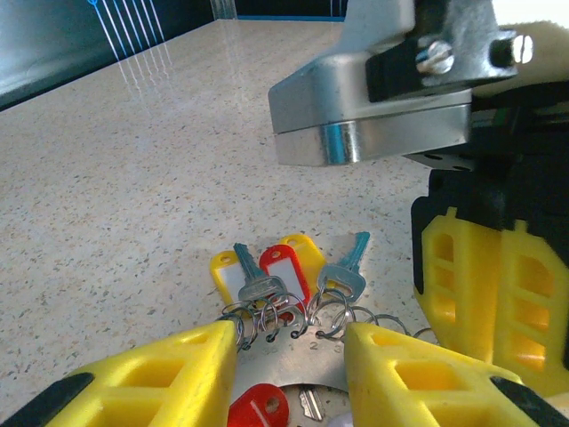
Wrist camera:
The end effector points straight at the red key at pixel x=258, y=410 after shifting 12 millimeters left and 57 millimeters down.
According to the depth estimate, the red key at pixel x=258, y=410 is 134 millimeters from the camera.
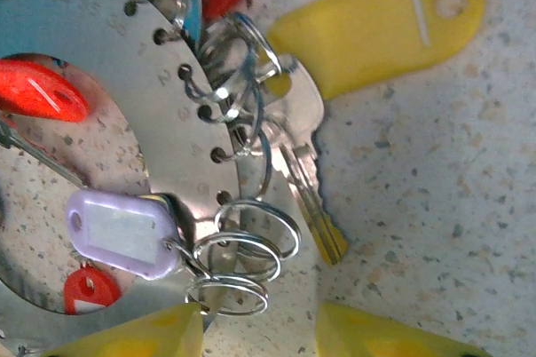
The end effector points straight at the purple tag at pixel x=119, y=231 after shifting 41 millimeters left and 16 millimeters up.
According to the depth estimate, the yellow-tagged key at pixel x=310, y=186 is 89 millimeters from the camera.
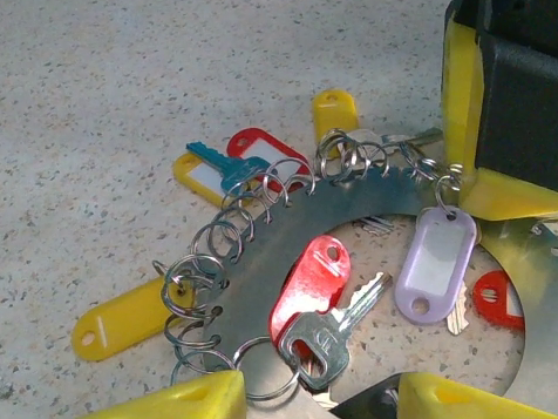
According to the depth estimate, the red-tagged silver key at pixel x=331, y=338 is 158 millimeters from the camera.
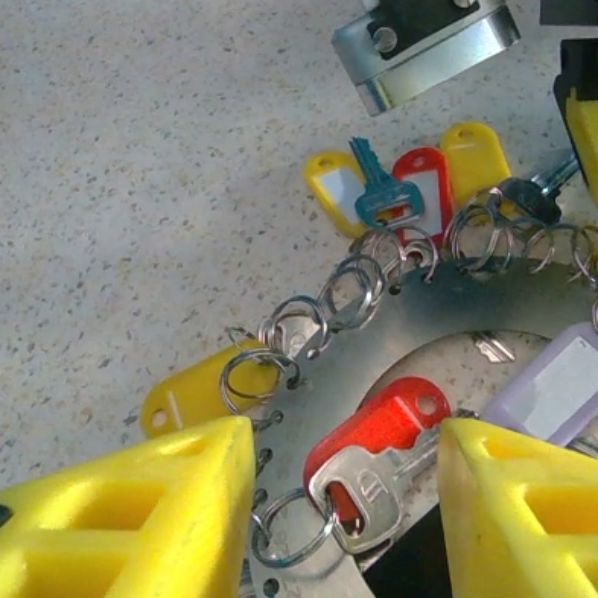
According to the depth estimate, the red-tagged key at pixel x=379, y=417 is 172 millimeters from the camera.
